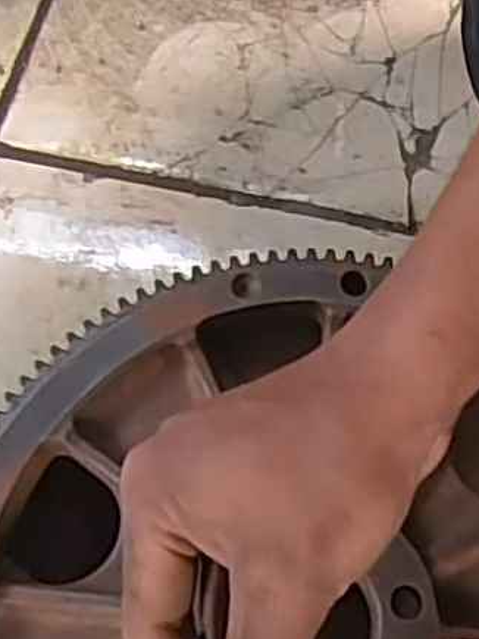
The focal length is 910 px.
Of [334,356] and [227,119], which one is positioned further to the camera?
[227,119]

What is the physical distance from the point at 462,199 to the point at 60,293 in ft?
0.852

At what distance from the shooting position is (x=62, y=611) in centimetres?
38.6

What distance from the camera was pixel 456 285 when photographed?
0.264 meters

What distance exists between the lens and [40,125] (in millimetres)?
510

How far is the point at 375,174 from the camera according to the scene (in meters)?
0.497

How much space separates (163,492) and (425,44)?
35.2 cm

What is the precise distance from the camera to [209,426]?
282mm

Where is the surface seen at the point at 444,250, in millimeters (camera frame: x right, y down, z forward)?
(62, -21, 271)

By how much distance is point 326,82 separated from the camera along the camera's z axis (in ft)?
1.696

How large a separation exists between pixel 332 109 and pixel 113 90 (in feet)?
0.414

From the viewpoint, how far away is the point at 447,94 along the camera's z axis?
51.1cm

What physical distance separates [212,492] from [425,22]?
0.367 metres

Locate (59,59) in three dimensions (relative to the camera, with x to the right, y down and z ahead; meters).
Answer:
(-0.104, -0.152, 0.528)

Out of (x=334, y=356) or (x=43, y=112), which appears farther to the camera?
(x=43, y=112)

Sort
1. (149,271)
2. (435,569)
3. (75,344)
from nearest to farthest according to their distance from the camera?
(435,569)
(75,344)
(149,271)

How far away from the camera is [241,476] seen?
10.49 inches

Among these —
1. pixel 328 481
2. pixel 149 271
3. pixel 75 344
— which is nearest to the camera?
pixel 328 481

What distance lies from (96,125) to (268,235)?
11.8 cm

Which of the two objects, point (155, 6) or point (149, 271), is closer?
point (149, 271)

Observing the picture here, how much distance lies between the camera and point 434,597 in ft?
1.241

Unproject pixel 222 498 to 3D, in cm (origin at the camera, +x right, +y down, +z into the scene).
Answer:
(-0.4, 5.0, 26.9)

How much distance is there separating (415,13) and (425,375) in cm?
33.9
